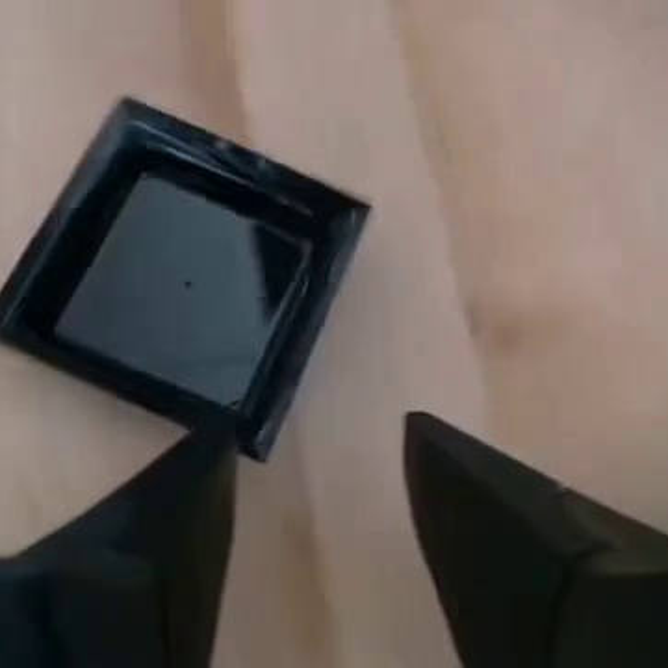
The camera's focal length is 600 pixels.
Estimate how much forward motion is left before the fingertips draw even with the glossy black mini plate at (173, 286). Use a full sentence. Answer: Along the gripper's pointing direction, the glossy black mini plate lies ahead of the fingertips by 34 mm.
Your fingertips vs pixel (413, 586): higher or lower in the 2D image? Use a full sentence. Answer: The fingertips are higher in the 2D image.
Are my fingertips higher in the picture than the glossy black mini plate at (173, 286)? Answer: No.
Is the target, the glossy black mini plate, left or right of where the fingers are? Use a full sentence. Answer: To center on the glossy black mini plate, the arm must translate left.
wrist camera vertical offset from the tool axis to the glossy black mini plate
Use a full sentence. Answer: To bring the jaws onto the glossy black mini plate vertically in the wrist view, the gripper should travel 21 mm up.
